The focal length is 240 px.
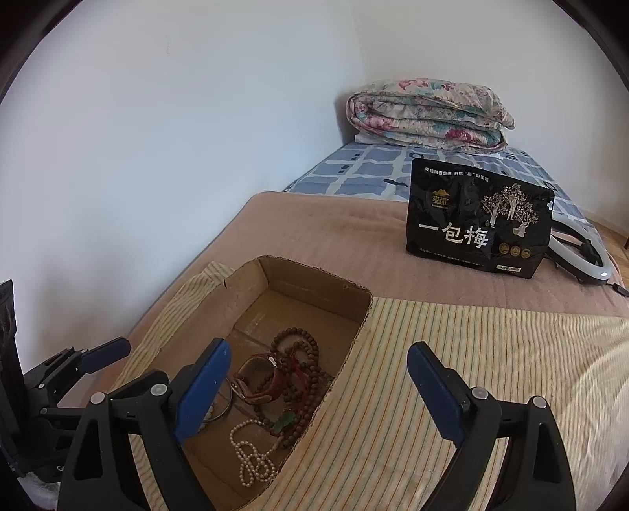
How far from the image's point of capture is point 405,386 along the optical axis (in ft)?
0.723

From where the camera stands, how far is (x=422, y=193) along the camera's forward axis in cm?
31.2

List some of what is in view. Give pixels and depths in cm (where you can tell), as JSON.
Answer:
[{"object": "white ring light", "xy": [582, 260]}, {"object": "watch", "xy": [260, 377], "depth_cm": 24.4}]

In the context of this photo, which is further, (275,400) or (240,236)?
(240,236)

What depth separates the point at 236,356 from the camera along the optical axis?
0.271 metres

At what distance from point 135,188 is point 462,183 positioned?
0.516 metres

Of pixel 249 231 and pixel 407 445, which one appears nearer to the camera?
pixel 407 445

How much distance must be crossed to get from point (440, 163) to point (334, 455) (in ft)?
1.228

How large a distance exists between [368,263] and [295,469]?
0.298 meters

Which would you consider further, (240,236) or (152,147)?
(240,236)

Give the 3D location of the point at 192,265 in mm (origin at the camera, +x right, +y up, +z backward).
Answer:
(-244, 16, -433)

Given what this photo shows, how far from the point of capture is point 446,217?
0.307m

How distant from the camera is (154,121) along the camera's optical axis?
0.967 feet

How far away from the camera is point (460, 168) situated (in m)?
0.272

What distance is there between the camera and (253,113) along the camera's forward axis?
507 millimetres

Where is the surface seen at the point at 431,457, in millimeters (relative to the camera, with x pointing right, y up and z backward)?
(108, -172, -158)

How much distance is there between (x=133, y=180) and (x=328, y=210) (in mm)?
392

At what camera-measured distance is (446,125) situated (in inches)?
30.44
